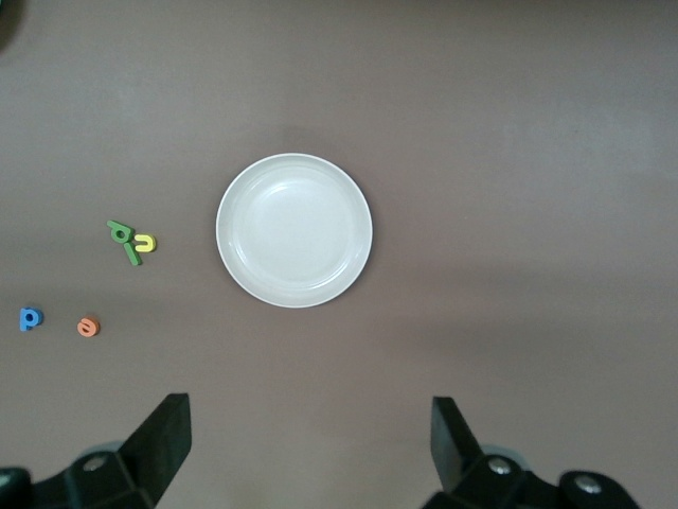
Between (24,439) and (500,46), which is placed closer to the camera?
(500,46)

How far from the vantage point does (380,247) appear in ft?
1.806

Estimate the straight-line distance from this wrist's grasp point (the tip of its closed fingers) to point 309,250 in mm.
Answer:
390

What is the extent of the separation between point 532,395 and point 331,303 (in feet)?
1.051

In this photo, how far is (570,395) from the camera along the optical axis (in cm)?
58.7

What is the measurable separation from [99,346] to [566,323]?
0.659 m

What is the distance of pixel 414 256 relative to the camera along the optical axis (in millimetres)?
552

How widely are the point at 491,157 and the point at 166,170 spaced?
1.381ft

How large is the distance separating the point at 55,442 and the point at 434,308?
1.956ft

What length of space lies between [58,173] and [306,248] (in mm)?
340

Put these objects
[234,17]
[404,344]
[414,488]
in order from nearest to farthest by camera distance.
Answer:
1. [234,17]
2. [404,344]
3. [414,488]

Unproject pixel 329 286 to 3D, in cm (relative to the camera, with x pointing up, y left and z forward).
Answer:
(-4.1, 1.6, 54.7)

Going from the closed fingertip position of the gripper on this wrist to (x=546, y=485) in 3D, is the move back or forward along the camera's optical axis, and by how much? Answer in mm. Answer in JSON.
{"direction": "back", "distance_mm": 58}

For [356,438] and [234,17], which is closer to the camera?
[234,17]

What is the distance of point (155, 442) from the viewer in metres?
0.121

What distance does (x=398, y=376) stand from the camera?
1.914ft

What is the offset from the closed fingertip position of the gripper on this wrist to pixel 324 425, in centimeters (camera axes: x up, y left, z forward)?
(-18.9, 1.4, 43.5)

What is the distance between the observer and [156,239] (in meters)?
0.549

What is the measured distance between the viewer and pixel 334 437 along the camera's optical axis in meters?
0.602

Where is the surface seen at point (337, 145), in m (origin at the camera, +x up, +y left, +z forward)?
(0.141, 0.006, 0.526)

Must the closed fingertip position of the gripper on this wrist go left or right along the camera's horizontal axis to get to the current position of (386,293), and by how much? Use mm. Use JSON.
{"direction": "right", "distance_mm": 71}

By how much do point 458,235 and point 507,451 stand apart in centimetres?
33.3

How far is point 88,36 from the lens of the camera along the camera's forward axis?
502 millimetres

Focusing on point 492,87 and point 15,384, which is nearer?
point 492,87

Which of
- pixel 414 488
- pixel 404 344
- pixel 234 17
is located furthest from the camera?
pixel 414 488

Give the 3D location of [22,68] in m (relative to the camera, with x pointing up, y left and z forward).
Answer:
(0.235, 0.400, 0.510)

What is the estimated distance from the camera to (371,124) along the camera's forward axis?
52.1 centimetres
